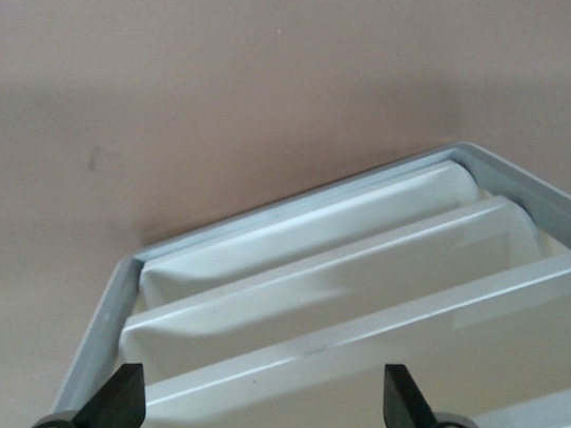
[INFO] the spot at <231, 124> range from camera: 29.3 cm
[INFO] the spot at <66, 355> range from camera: 37.6 cm
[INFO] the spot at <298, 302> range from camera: 25.5 cm
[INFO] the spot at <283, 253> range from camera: 31.6 cm
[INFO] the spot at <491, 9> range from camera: 27.3 cm
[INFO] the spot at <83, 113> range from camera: 28.1 cm
